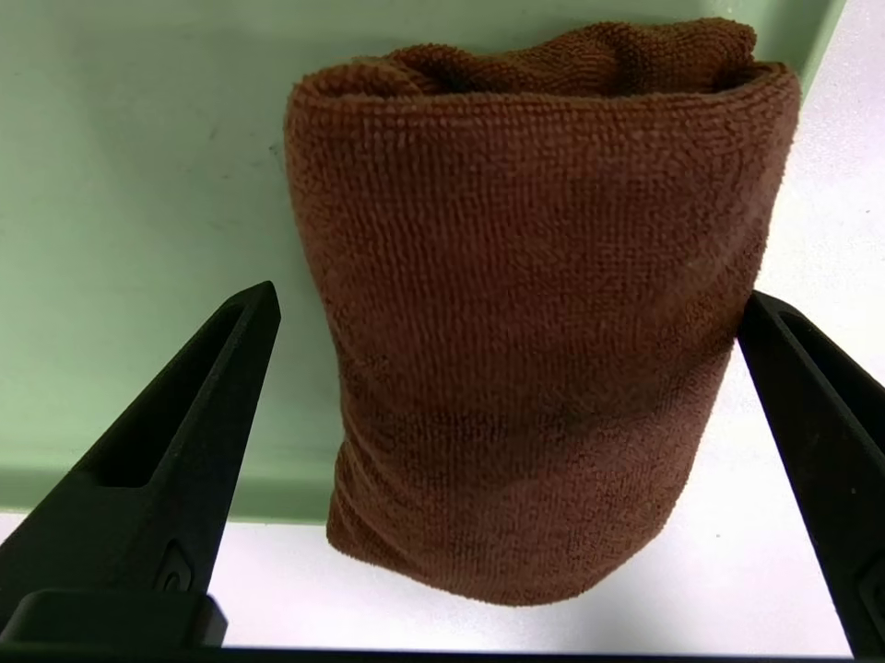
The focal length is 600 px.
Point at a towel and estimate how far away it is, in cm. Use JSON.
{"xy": [541, 303], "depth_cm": 9.1}
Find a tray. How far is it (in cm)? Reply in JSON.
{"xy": [42, 183], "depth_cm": 13.8}
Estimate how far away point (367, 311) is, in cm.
9.0
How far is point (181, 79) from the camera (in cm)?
12.7
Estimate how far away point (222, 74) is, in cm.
12.6
